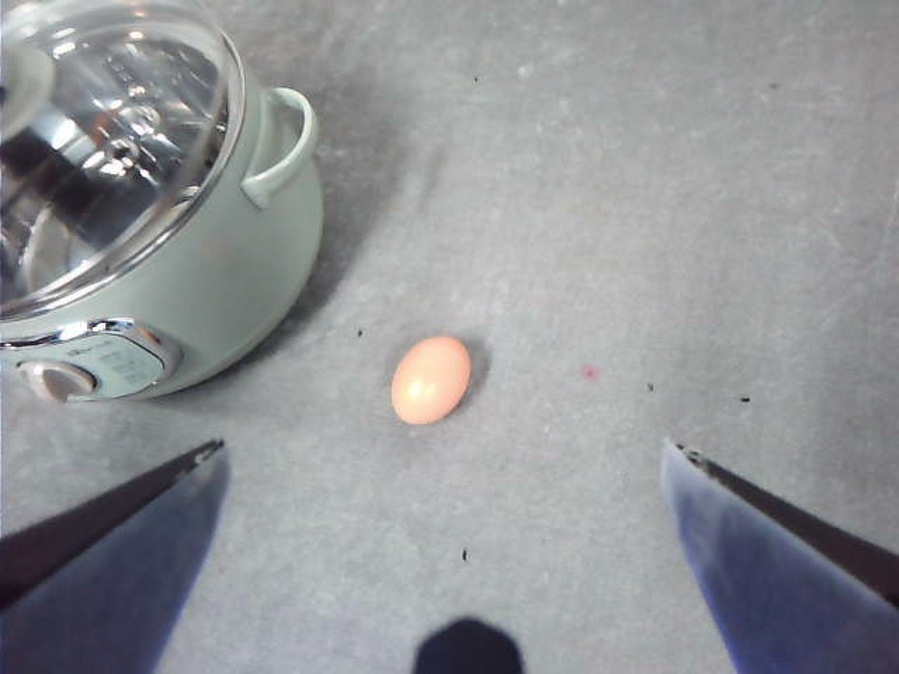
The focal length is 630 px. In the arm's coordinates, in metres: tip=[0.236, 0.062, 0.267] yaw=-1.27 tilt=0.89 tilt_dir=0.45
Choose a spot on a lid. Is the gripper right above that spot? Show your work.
Lid: pixel (114, 98)
Spot straight below the gripper: (540, 614)
Offset right in the image ≈ -0.263 m
Offset up in the image ≈ 0.308 m
Image right, in the arm's axes = (cos(yaw), sin(yaw)) = (cos(-1.27), sin(-1.27)) = (0.296, -0.955)
Image up, in the arm's axes = (-sin(yaw), cos(yaw)) = (0.955, 0.296)
Move = offset right × image right + offset up × image up = -0.263 × (0.296, -0.955) + 0.308 × (0.955, 0.296) = (0.216, 0.342) m
Goal = tip + move = (0.236, 0.062) + (0.216, 0.342) = (0.452, 0.404) m
Length of the move = √(0.216² + 0.342²) = 0.404 m
Lined up (within 0.02 m)? 0.404 ≥ 0.02, so no
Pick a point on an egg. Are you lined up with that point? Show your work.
Egg: pixel (431, 375)
Spot straight below the gripper: (540, 614)
Offset right in the image ≈ -0.056 m
Offset up in the image ≈ 0.125 m
Image right, in the arm's axes = (cos(yaw), sin(yaw)) = (cos(-1.27), sin(-1.27)) = (0.296, -0.955)
Image up, in the arm's axes = (-sin(yaw), cos(yaw)) = (0.955, 0.296)
Move = offset right × image right + offset up × image up = -0.056 × (0.296, -0.955) + 0.125 × (0.955, 0.296) = (0.103, 0.090) m
Goal = tip + move = (0.236, 0.062) + (0.103, 0.090) = (0.339, 0.152) m
Length of the move = √(0.103² + 0.090²) = 0.137 m
Lined up (within 0.02 m)? 0.137 ≥ 0.02, so no
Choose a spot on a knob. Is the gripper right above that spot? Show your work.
Knob: pixel (54, 379)
Spot straight below the gripper: (540, 614)
Offset right in the image ≈ -0.260 m
Offset up in the image ≈ 0.113 m
Image right, in the arm's axes = (cos(yaw), sin(yaw)) = (cos(-1.27), sin(-1.27)) = (0.296, -0.955)
Image up, in the arm's axes = (-sin(yaw), cos(yaw)) = (0.955, 0.296)
Move = offset right × image right + offset up × image up = -0.260 × (0.296, -0.955) + 0.113 × (0.955, 0.296) = (0.031, 0.282) m
Goal = tip + move = (0.236, 0.062) + (0.031, 0.282) = (0.267, 0.344) m
Length of the move = √(0.031² + 0.282²) = 0.284 m
Lined up (within 0.02 m)? 0.284 ≥ 0.02, so no
